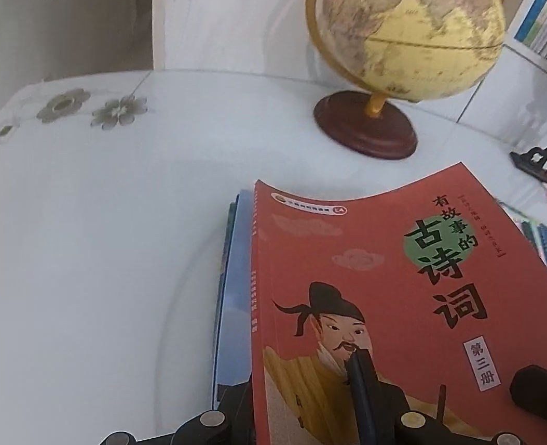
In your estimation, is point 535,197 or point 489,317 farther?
point 535,197

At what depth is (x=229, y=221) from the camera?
0.855 feet

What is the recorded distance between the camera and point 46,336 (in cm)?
18.9

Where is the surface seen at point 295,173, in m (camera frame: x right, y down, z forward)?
(0.021, -0.049, 0.317)

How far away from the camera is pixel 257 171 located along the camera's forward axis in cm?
31.2

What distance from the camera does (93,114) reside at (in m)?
0.36

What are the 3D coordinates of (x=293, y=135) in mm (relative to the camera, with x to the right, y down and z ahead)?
(21, -99, 355)

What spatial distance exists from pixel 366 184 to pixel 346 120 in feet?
0.30

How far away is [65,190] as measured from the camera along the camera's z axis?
276 millimetres

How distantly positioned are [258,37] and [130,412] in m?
0.45

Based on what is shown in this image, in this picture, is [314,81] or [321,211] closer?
[321,211]

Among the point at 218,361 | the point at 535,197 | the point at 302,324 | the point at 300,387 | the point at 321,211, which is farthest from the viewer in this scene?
the point at 535,197

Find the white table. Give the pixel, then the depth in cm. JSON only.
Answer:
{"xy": [56, 268], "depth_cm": 22.4}

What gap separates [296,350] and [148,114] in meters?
0.35

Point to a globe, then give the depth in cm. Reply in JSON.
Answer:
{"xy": [410, 17], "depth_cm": 20.1}

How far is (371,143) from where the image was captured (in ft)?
1.15

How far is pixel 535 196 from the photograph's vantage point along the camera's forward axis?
0.39 meters

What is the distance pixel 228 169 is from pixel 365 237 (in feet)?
0.56

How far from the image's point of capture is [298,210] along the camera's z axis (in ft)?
0.65
